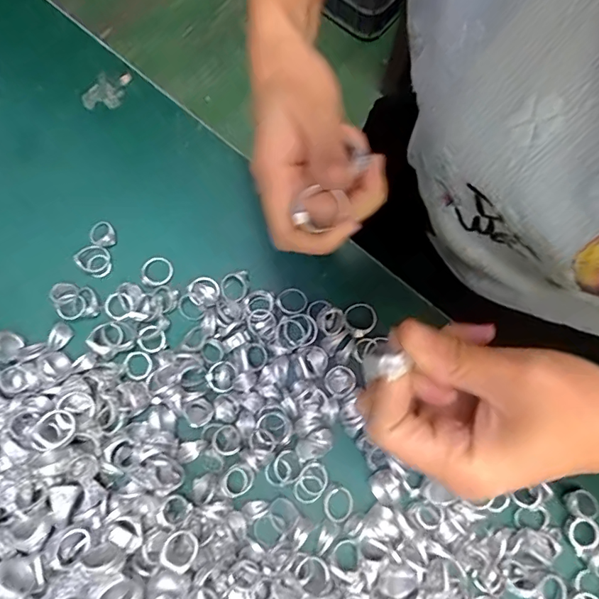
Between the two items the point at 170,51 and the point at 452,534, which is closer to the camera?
the point at 452,534

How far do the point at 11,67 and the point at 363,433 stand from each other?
0.424 metres

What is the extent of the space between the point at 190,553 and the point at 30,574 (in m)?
0.101

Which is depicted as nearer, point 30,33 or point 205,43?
point 30,33

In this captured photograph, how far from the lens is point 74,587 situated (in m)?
0.293

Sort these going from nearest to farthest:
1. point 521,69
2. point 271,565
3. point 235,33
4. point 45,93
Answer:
point 521,69 → point 271,565 → point 45,93 → point 235,33

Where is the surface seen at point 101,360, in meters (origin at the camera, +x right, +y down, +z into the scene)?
(-0.157, 0.049, 0.367)

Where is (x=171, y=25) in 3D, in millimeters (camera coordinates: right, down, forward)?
(-345, -739, 1247)

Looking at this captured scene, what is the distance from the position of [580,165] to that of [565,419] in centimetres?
11.5

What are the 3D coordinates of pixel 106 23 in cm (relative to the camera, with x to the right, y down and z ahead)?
(-51.4, -73.5, 123.5)

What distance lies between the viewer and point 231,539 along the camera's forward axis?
33.9 cm

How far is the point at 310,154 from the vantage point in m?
0.232

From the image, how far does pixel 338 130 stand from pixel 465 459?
16.7 centimetres

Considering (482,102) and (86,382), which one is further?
(86,382)

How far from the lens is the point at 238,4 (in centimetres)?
125.2

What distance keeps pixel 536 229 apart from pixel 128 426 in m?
0.309

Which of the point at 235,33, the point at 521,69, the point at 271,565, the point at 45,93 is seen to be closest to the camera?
the point at 521,69

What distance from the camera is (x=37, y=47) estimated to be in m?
0.402

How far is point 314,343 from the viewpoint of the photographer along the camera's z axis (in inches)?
14.15

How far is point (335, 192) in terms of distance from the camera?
0.240 meters

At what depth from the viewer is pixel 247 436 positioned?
35.3cm

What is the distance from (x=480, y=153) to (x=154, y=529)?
1.053 feet

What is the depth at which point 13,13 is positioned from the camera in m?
0.409
